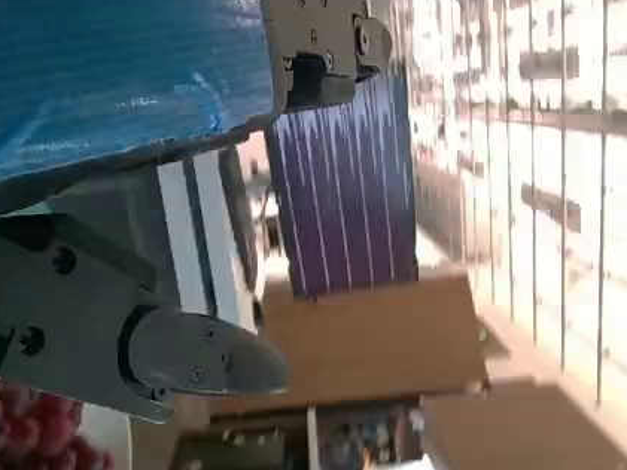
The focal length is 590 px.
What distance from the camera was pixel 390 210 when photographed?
1.576 meters

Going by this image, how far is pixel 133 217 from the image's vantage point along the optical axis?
1.663 meters

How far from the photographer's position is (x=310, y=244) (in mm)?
1597

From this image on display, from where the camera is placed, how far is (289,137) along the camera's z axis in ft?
4.869

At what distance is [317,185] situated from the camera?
1.541m

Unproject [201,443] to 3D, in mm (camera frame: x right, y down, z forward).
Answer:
(-604, 1133, 3087)

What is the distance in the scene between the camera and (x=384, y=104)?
1477mm

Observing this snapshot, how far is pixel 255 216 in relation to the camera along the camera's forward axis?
1714 millimetres

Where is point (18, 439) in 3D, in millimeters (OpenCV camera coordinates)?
(-173, 120, 330)

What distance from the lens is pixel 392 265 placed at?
1.624 metres

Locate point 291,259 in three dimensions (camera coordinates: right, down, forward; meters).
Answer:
(-0.062, 0.069, 1.606)

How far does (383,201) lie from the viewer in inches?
61.71
